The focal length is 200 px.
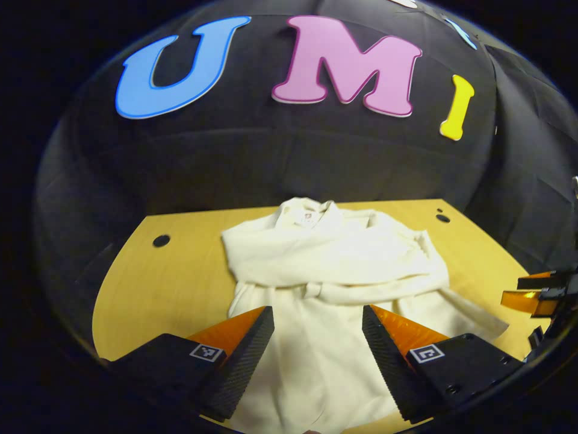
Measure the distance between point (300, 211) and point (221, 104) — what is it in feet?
1.22

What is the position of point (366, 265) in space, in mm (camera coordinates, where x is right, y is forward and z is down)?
(126, 289, 92)

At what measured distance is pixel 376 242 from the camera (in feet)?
1.11

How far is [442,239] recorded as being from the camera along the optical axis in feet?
1.28

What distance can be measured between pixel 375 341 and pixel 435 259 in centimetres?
29.4

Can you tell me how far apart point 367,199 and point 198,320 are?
566 mm

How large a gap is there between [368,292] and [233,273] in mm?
229

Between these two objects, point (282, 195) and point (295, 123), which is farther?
point (282, 195)

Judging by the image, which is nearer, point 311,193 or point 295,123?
point 295,123

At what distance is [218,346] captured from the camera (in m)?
0.08

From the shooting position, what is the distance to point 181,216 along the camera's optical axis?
53.0 centimetres

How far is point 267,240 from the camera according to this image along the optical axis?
15.78 inches

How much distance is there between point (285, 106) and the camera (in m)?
0.36

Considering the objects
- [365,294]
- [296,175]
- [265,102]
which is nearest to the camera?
[365,294]

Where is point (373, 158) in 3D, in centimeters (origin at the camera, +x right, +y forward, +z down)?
(22.3, 46.2, -18.2)

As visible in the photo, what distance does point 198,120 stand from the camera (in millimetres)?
357

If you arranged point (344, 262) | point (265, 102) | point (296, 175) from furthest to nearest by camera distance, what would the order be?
point (296, 175) → point (265, 102) → point (344, 262)

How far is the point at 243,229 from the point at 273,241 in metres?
0.10

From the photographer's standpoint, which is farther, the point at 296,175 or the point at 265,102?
the point at 296,175

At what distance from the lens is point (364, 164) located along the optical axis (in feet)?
1.56

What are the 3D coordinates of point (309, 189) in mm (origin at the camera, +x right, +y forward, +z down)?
(55, 527, -87)

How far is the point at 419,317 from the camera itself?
21.2 cm

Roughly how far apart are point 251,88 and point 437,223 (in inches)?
25.66
